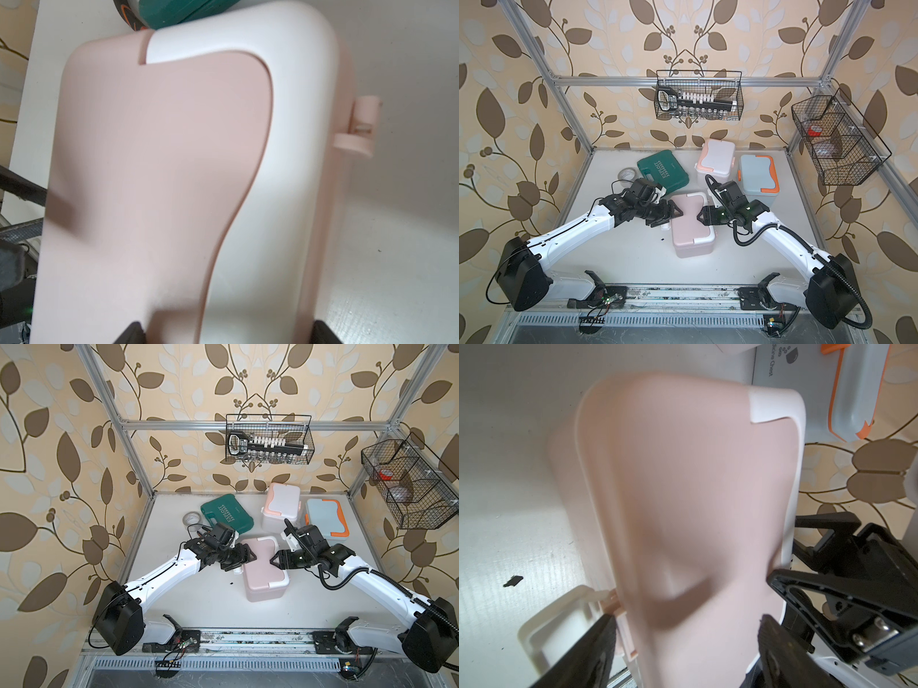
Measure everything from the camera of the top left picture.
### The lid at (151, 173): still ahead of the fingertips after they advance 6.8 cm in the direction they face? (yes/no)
No

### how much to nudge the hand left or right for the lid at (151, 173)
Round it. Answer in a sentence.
Measured sideways from the fingers, the position of the lid at (151, 173) is 3 cm to the left.

